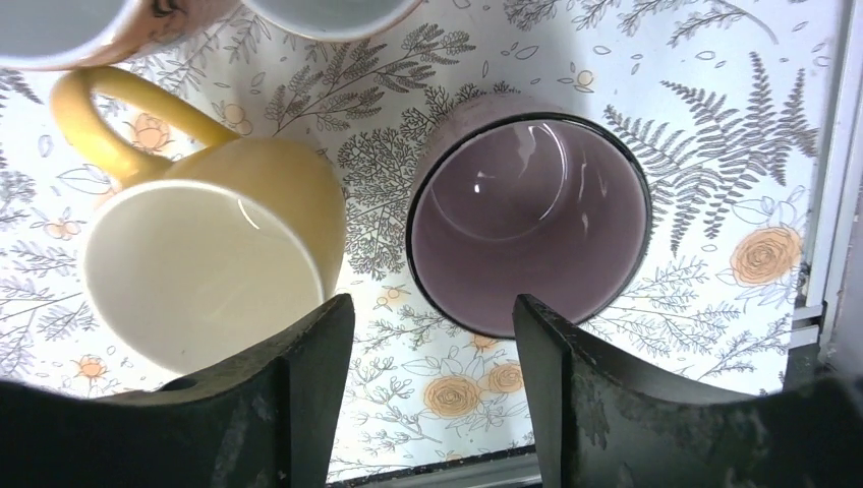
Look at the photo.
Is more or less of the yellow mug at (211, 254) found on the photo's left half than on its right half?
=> more
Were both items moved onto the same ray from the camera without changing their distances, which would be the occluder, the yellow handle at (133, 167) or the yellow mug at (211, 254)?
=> the yellow handle
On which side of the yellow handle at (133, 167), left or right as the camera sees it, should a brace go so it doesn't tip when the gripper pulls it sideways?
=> right
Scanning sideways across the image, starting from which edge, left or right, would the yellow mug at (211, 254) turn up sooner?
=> left
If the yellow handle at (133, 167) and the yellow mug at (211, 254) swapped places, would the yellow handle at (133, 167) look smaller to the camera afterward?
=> yes
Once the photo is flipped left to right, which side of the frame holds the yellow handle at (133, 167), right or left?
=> right
